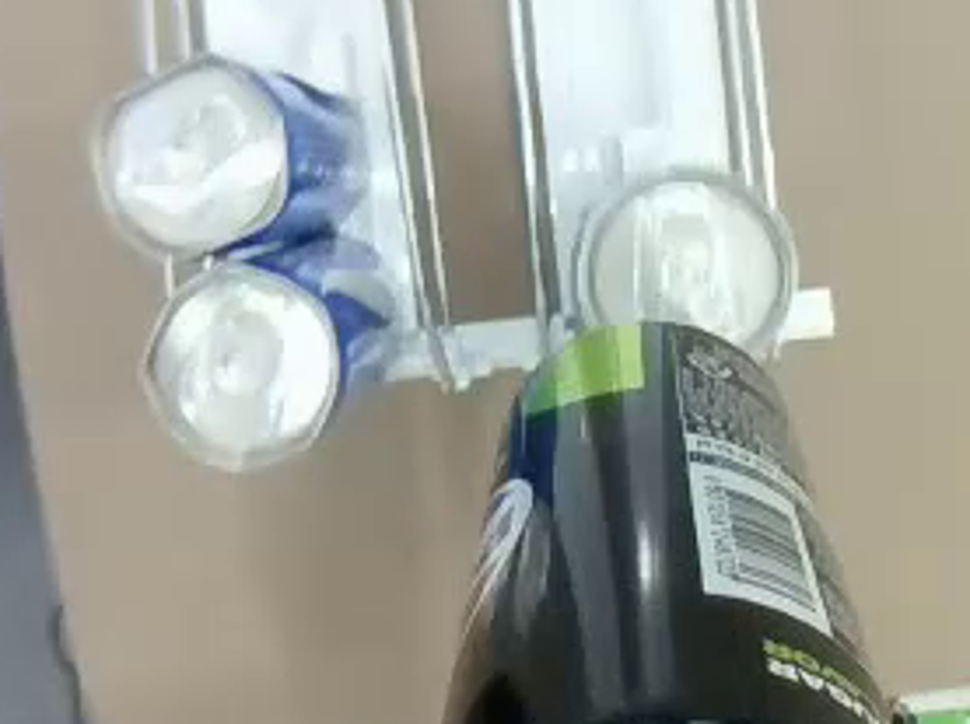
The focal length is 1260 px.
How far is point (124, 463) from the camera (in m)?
0.451
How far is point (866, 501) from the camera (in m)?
0.474
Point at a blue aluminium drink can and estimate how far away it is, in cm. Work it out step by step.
Pixel: (257, 348)
Edge pixels: (203, 275), (337, 408)
Size in pixels = √((337 − 203)² + (408 − 275)²) = 189 px
Actual size ≈ 4.9 cm
Depth = focal length × actual size / size in pixels = 1260 × 4.9 / 189 = 32.7 cm
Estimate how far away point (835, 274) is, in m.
0.456
